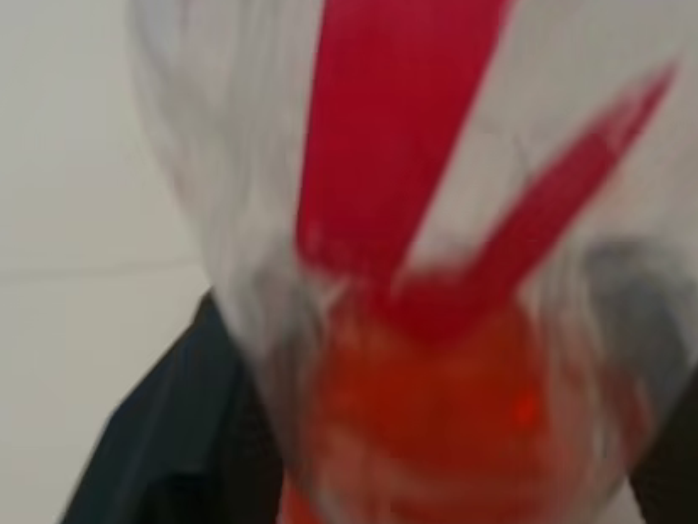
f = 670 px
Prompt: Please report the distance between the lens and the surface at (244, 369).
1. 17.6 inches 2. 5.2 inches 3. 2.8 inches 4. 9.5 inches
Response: 3. 2.8 inches

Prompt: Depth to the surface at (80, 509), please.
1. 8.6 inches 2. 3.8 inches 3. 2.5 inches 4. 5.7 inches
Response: 3. 2.5 inches

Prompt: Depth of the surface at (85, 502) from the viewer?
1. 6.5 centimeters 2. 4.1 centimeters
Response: 1. 6.5 centimeters

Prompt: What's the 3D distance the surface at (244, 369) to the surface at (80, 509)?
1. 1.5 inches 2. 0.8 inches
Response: 2. 0.8 inches

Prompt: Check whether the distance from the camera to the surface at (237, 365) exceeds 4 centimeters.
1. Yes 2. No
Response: 1. Yes

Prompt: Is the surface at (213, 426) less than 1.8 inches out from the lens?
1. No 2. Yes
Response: 1. No

